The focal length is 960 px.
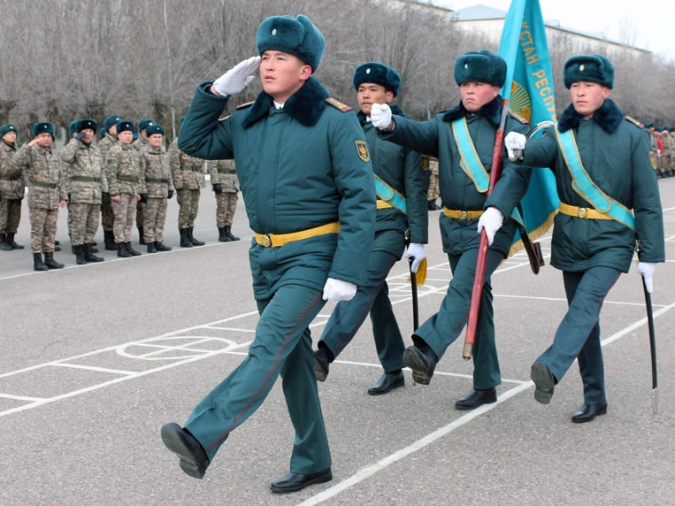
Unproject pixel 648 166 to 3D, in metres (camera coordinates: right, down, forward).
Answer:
(1.82, -0.50, 5.54)

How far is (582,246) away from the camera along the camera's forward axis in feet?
18.5

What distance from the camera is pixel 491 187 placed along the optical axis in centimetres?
586

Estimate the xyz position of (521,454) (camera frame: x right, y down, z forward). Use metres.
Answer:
(0.98, 1.08, 5.11)

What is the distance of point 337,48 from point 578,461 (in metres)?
33.0

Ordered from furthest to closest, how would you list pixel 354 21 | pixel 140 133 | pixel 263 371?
pixel 354 21 → pixel 140 133 → pixel 263 371

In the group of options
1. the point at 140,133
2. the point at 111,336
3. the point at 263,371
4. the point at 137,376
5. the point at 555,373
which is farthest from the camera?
the point at 140,133

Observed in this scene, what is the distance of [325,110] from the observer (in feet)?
15.0

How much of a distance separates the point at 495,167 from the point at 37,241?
29.3 feet

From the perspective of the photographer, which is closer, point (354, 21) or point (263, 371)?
point (263, 371)

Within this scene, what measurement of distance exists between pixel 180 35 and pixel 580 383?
31.2m

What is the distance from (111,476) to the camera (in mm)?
4887

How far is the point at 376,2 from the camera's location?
145 ft

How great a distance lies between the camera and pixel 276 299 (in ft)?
14.6

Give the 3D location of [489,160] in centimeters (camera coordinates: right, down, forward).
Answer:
(95, -58, 594)

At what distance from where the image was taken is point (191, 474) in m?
4.06

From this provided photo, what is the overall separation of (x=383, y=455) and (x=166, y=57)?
31709mm

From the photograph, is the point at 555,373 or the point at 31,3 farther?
the point at 31,3

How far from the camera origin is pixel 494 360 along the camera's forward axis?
238 inches

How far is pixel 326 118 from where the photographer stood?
4548 mm

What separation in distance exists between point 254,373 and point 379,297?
7.84 feet

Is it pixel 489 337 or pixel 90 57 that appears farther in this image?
pixel 90 57

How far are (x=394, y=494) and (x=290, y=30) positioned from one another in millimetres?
2242
